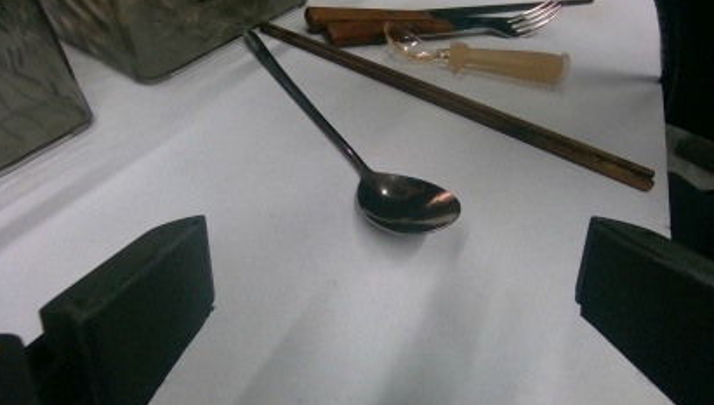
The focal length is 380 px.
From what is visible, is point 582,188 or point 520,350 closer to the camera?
point 520,350

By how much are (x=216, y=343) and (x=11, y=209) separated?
0.098 metres

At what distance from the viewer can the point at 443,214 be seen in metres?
0.149

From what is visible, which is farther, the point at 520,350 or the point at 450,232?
the point at 450,232

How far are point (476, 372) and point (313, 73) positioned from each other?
0.599ft

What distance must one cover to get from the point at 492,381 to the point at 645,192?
0.496ft

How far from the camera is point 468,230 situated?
17.1 cm

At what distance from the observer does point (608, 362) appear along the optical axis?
140mm

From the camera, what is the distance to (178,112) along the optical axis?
0.626 ft

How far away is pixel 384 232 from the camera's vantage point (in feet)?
0.535

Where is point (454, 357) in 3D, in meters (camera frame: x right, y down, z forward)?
(0.035, 0.055, 0.133)

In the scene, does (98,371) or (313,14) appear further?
(313,14)

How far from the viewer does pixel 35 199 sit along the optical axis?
148 millimetres

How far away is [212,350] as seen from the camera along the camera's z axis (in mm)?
123

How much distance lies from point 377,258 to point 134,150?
120mm

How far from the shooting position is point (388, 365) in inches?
5.04

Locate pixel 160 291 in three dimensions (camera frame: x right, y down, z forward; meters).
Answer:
(-0.034, 0.016, 0.066)

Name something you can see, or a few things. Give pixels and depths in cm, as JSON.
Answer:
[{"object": "pale yellowish grip", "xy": [502, 63], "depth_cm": 25.0}]
